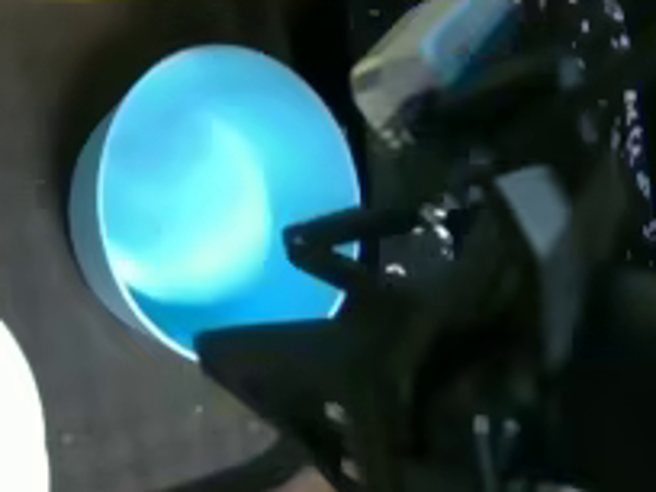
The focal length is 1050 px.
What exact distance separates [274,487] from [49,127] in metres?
0.178

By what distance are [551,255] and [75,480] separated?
0.220 metres

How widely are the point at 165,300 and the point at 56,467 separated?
0.076 meters

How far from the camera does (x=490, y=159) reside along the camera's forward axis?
0.226 meters

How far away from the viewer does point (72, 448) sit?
0.385 metres

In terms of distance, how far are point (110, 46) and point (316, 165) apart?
97 millimetres

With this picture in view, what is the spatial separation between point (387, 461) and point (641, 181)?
1.385 ft

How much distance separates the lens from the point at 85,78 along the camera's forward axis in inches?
15.68

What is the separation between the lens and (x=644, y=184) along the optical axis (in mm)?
635

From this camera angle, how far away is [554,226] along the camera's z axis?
0.241 m

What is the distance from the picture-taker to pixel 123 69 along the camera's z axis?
0.410 meters

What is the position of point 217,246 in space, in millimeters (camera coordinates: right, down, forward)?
(-47, 0, 429)

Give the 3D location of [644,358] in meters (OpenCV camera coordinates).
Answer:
(0.068, 0.024, 0.245)

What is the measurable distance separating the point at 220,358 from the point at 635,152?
401 millimetres

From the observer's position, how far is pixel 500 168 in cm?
22.8

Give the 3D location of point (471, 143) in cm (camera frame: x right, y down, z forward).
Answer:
(2.9, -2.2, 22.5)

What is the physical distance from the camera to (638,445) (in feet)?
0.798

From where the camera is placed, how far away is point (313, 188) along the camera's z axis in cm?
43.4
